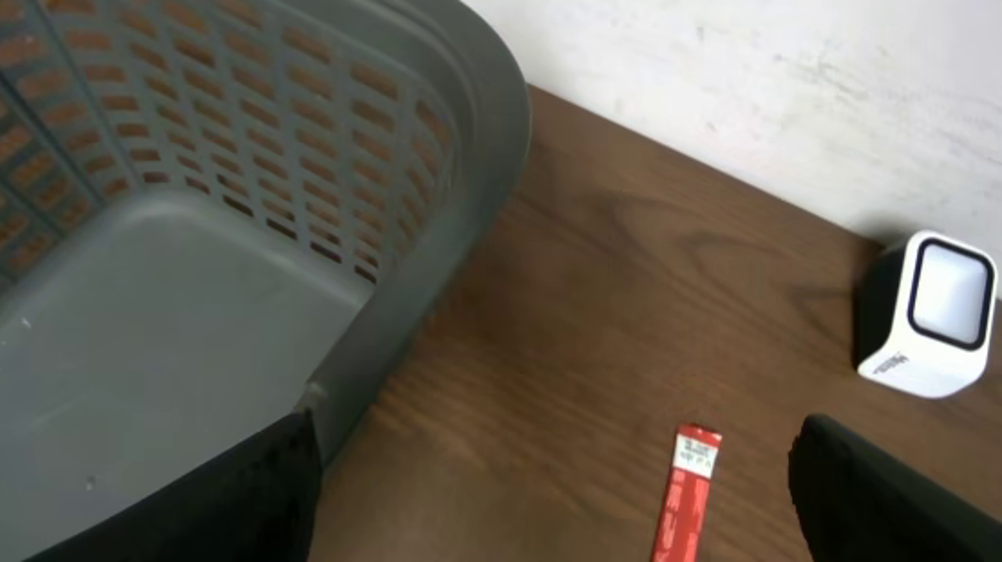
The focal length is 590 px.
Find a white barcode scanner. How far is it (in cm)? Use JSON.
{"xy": [925, 293], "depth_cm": 48.6}
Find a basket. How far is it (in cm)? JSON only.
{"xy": [250, 103], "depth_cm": 32.1}
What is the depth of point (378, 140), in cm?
29.2
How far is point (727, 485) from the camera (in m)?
0.448
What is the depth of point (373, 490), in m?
0.392
